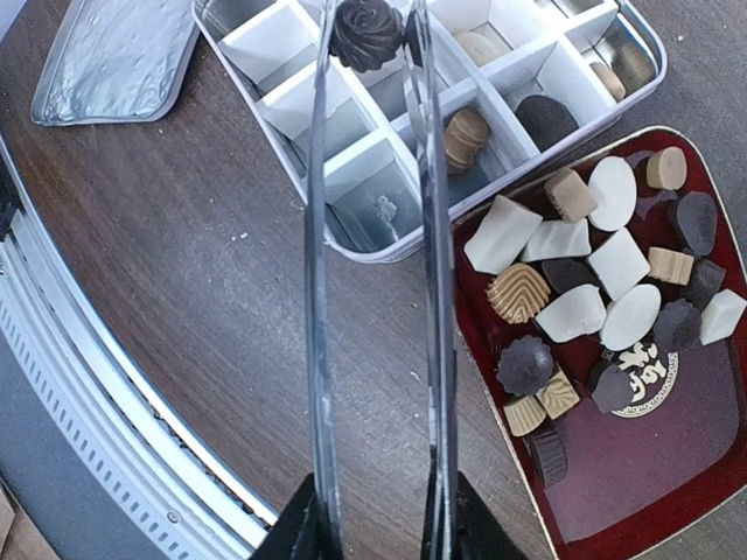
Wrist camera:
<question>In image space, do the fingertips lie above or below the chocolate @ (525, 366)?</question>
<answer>below</answer>
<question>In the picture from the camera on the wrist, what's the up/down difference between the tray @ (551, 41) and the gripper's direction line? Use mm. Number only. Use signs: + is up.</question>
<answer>+125</answer>
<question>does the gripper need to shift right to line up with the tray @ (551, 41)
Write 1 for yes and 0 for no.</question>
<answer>1</answer>
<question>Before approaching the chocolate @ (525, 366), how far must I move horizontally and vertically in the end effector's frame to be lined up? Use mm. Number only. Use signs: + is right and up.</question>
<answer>[+69, -25]</answer>
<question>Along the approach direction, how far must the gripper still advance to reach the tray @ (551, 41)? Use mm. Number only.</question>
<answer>111</answer>
